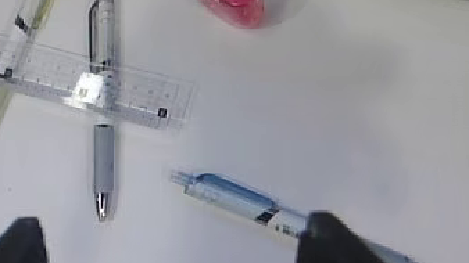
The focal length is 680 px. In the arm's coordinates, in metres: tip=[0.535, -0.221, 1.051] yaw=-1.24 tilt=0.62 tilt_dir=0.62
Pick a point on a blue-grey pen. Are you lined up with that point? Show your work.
Blue-grey pen: pixel (208, 187)
Where the gripper would land if it went straight down: (251, 211)
Offset right in the picture ~ -0.024 m
Offset up in the picture ~ 0.014 m
Picture right, in the arm's axes = (cos(yaw), sin(yaw)) = (cos(-1.24), sin(-1.24)) = (0.325, -0.946)
Picture up, in the arm's axes = (-sin(yaw), cos(yaw)) = (0.946, 0.325)
Move = offset right * picture right + offset up * picture up = -0.024 * (0.325, -0.946) + 0.014 * (0.946, 0.325) = (0.005, 0.027) m
Goal = tip + move = (0.535, -0.221) + (0.005, 0.027) = (0.540, -0.194) m
Length of the move = sqrt(0.005**2 + 0.027**2) = 0.027 m
Lined up (within 0.02 m)? 0.027 >= 0.02, so no
